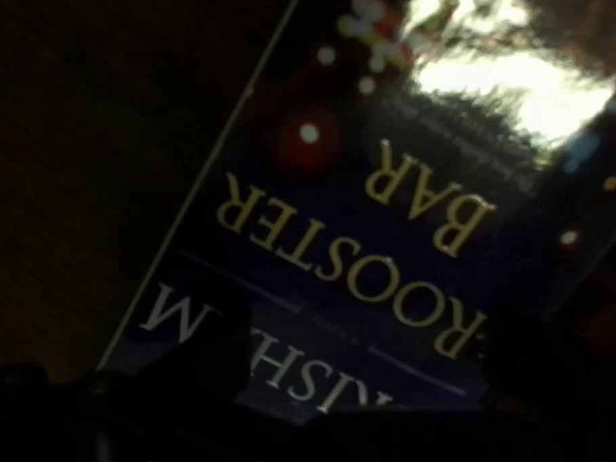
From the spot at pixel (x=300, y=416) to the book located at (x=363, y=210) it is 6.4 cm.
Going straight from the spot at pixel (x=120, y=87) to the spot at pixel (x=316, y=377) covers 9.9 cm.
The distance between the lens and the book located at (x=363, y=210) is 12.8 cm.
